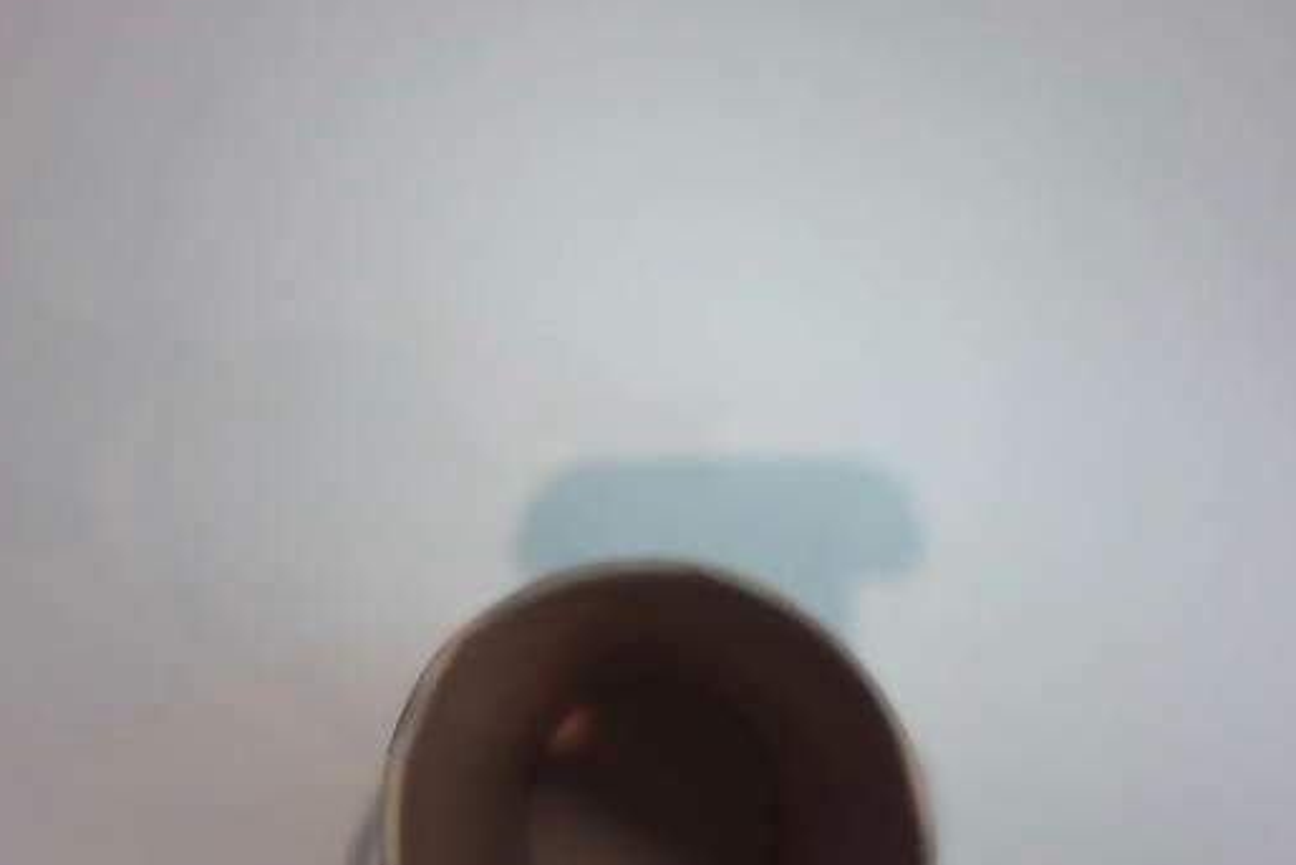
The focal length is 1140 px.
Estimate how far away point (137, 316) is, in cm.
27.3
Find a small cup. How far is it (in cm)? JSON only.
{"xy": [639, 719], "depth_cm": 24.6}
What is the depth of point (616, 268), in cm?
28.0
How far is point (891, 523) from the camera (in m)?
0.266
